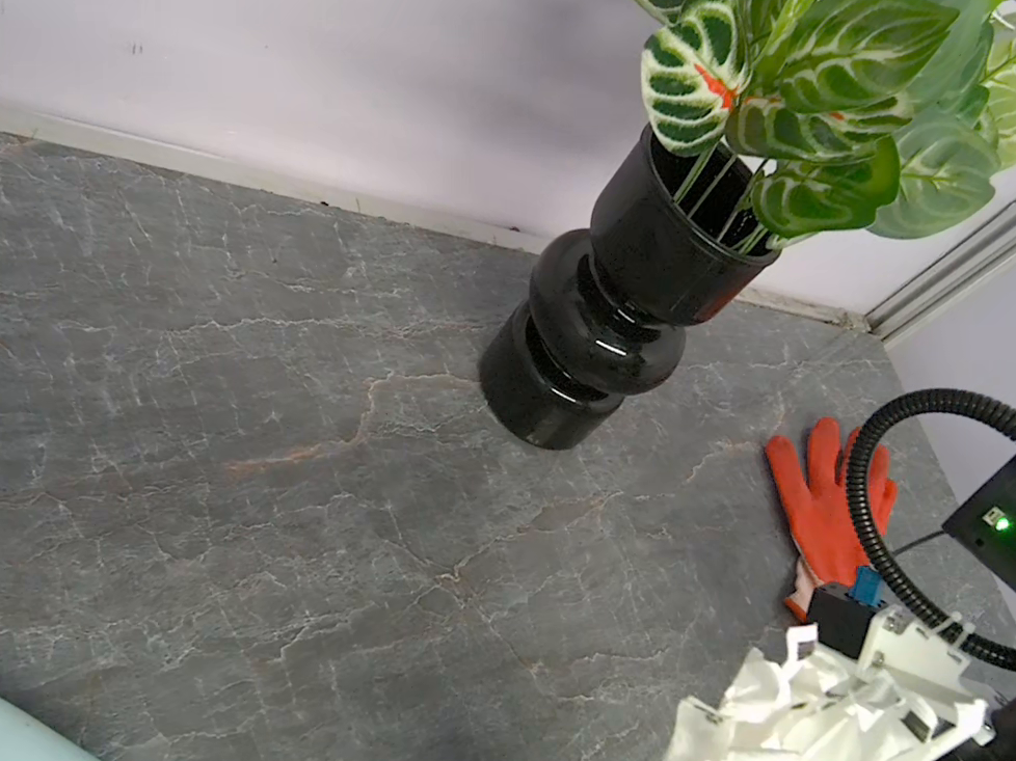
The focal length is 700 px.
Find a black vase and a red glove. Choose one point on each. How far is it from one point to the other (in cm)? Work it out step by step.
Black vase: pixel (630, 279), depth: about 35.3 cm
Red glove: pixel (809, 495), depth: about 56.5 cm
Offset across the image: about 21.8 cm
Depth offset = 56.5 - 35.3 = 21.2 cm
Distance = sqrt(offset across the image^2 + depth offset^2) = sqrt(21.8^2 + 21.2^2) = 30.4 cm
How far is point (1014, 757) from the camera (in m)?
0.285
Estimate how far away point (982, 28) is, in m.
0.293
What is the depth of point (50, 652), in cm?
29.4
